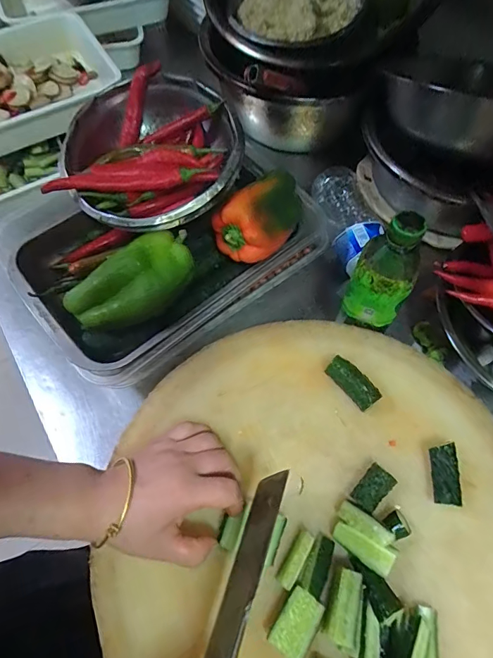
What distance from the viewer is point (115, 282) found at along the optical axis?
415 millimetres

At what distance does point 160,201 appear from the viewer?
1.495 ft

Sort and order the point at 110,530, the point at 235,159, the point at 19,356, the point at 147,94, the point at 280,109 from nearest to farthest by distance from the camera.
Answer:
the point at 110,530, the point at 235,159, the point at 147,94, the point at 19,356, the point at 280,109

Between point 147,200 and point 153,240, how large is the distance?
47mm

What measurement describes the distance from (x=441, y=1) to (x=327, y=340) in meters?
0.501

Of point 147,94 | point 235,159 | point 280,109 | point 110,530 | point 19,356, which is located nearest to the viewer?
point 110,530

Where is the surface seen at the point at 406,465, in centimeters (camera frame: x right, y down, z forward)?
(15.9, 13.6, 40.2)

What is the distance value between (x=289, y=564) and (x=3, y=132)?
641 mm

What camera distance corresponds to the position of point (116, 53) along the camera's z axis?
763 mm

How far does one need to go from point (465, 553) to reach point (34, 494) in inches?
14.70

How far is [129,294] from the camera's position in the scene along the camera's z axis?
16.03 inches

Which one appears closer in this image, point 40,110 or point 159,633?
point 159,633

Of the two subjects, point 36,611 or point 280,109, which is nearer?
point 36,611

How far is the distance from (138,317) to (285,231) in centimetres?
19.9

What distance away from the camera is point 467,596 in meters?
0.352

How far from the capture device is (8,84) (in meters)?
0.651

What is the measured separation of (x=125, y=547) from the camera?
327mm

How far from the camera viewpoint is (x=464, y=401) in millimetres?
422

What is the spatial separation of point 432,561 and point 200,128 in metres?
0.519

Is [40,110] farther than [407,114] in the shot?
Yes

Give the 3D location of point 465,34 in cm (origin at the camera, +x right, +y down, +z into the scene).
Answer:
(32.8, -44.1, 60.4)

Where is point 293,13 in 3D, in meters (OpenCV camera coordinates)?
(0.065, -0.438, 0.561)

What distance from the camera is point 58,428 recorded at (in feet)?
1.581
